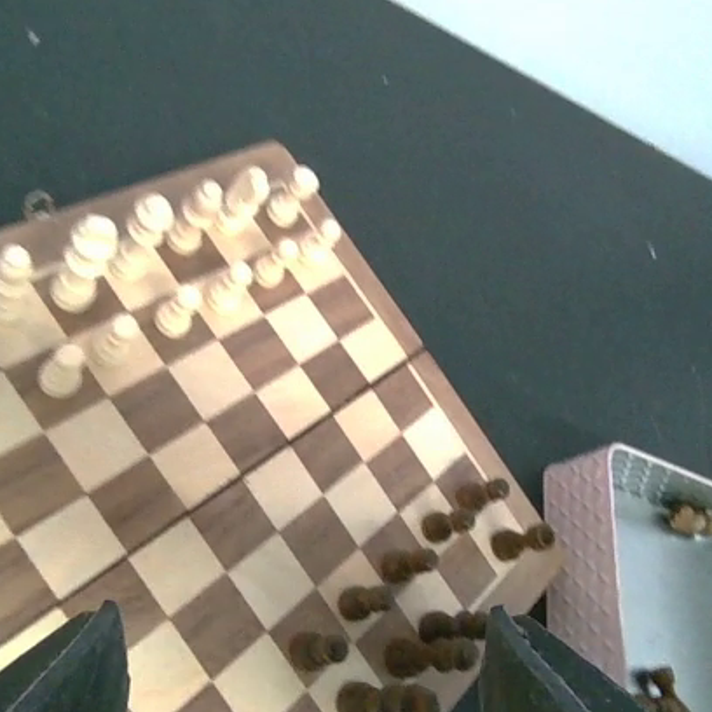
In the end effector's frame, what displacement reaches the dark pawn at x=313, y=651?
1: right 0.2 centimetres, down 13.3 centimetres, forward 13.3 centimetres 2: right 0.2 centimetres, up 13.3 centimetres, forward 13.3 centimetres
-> 1
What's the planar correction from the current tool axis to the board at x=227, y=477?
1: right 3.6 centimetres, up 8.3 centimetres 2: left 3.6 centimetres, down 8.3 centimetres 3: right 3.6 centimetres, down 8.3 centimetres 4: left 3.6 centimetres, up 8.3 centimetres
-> 2
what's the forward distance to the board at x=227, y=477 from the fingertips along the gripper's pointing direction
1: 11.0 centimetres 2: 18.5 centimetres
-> 2
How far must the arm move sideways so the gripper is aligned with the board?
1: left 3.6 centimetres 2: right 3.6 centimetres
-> 1
